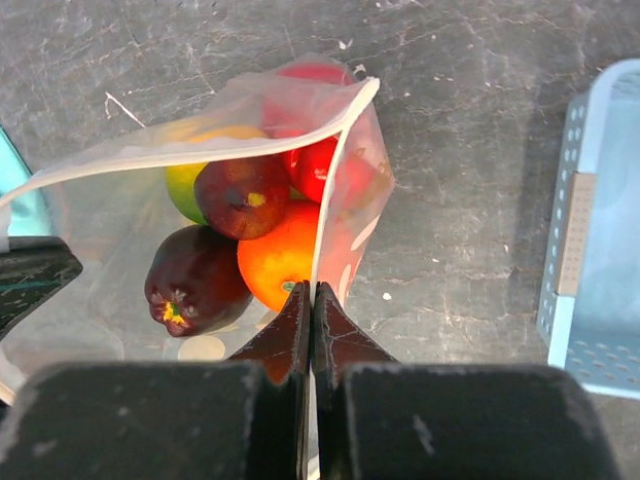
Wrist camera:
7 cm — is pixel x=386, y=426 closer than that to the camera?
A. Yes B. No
A
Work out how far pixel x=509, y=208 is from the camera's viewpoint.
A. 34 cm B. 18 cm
A
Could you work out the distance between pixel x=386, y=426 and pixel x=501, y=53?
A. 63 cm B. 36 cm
B
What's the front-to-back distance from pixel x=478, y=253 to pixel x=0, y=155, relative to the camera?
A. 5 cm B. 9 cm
B
